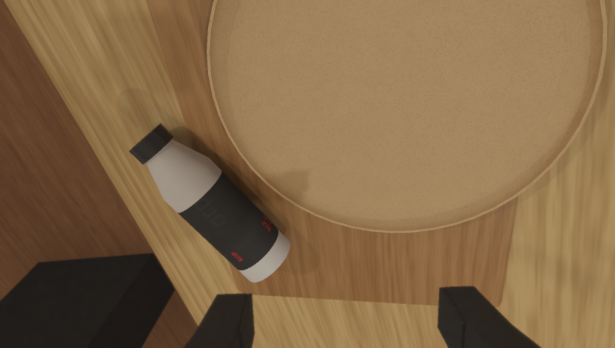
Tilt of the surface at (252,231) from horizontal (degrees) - 59°
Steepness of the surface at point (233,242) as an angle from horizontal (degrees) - 18°
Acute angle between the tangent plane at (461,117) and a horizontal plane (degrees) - 0°
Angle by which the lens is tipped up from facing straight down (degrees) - 35°
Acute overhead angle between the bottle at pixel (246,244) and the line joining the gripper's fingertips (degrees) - 52°
